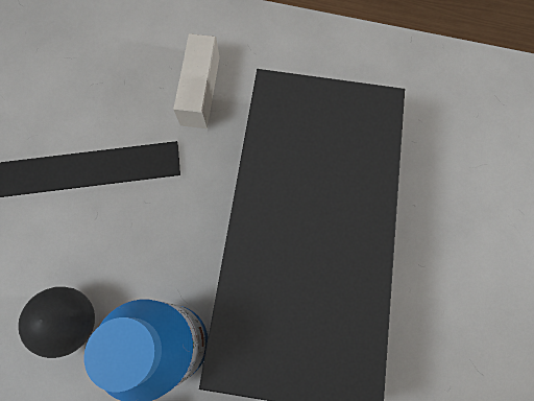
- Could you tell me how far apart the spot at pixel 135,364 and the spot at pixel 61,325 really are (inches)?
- 3.6 inches
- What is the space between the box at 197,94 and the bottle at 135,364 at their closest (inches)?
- 5.2 inches
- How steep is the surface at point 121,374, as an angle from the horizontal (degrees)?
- 0°
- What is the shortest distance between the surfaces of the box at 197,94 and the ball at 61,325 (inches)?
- 5.4 inches
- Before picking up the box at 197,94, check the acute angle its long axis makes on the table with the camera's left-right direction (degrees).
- 83°
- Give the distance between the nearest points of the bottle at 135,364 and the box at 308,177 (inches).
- 0.2 inches
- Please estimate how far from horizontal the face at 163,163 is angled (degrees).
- 0°
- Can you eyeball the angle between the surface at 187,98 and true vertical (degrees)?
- 90°
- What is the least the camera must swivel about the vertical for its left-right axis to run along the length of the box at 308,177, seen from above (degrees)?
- 81°
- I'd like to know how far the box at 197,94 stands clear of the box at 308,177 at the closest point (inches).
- 1.4 inches
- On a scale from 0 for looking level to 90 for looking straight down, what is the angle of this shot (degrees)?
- 74°
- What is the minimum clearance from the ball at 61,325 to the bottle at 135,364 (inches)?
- 0.9 inches
